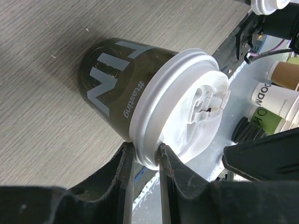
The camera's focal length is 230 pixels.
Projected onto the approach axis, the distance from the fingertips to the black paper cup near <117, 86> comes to 2.8 centimeters.
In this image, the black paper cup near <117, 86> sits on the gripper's left.
